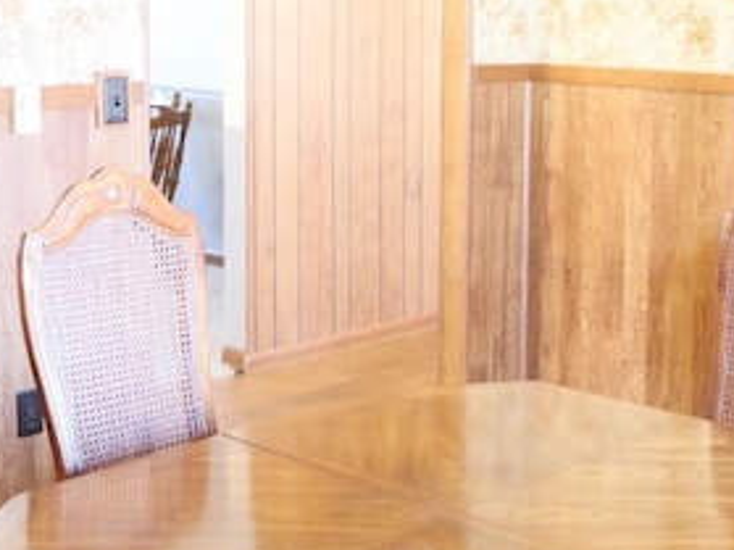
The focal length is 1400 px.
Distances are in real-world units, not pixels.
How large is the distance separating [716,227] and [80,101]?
1.90m

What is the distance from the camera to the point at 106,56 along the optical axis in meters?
3.49

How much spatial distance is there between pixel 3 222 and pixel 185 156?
12.9 ft

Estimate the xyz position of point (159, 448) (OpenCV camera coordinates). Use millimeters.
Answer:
(-355, 296, 2462)

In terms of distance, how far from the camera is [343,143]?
4627mm

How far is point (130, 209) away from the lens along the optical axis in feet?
8.15

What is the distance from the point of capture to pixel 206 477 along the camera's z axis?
2.13m

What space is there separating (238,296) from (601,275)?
3.94 feet

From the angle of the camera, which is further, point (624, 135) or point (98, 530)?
point (624, 135)

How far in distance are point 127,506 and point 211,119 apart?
526 cm

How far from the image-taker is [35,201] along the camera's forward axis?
11.1 ft

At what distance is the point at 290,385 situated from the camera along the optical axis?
452 centimetres

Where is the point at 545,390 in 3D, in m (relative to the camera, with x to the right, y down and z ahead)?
(0.33, 0.21, 2.58)

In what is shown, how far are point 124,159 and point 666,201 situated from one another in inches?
67.0

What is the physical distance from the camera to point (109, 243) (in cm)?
246

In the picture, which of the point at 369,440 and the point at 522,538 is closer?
the point at 522,538

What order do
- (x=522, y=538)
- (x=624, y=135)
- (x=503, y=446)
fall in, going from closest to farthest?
(x=522, y=538) → (x=503, y=446) → (x=624, y=135)

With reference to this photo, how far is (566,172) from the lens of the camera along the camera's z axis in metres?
4.58

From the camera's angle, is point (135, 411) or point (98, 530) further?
point (135, 411)

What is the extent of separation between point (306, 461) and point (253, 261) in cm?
237

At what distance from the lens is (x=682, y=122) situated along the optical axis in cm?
419

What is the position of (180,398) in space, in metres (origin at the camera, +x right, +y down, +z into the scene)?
(-0.33, 0.22, 2.51)

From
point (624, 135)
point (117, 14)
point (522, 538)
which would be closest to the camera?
point (522, 538)
